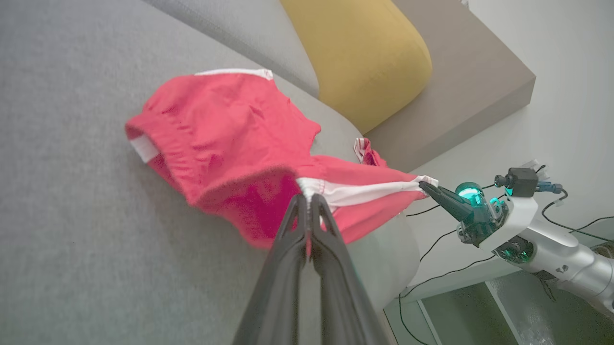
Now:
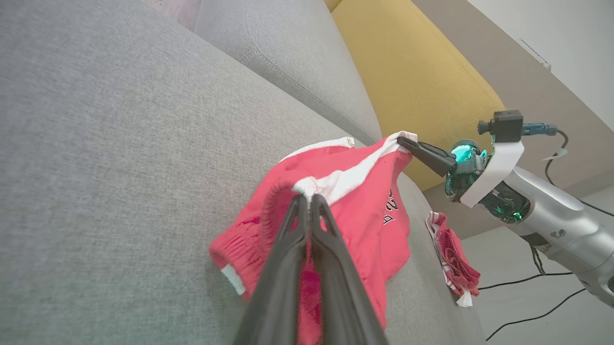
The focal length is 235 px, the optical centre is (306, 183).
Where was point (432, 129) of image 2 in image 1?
[362, 69]
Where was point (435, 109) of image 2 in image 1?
[363, 50]
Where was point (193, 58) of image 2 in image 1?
out of view
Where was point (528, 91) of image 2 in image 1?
[449, 27]
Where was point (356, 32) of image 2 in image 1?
out of view
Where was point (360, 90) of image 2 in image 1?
[290, 36]
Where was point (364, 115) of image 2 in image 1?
[295, 60]
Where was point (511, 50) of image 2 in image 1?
out of view
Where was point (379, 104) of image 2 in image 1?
[314, 51]
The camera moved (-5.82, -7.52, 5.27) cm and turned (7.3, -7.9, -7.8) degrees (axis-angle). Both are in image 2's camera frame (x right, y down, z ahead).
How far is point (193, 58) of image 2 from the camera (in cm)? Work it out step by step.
Same point in image 1: out of view, so can't triangulate
Depth ≈ 22.4 cm
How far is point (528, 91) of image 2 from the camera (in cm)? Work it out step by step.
Same point in image 1: (449, 27)
Lens distortion: too large to triangulate
Depth ≈ 81.7 cm
